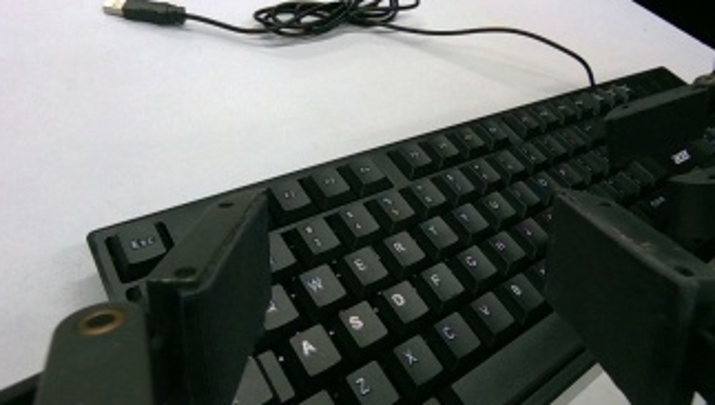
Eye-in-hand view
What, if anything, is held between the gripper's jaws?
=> The jaws are open over the keyboard and don't appear to be gripping anything.
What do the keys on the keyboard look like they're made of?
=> Black plastic
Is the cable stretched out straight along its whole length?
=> No, part is coiled up
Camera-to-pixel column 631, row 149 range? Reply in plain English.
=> Pixel column 631, row 149 sits about 200 mm away.
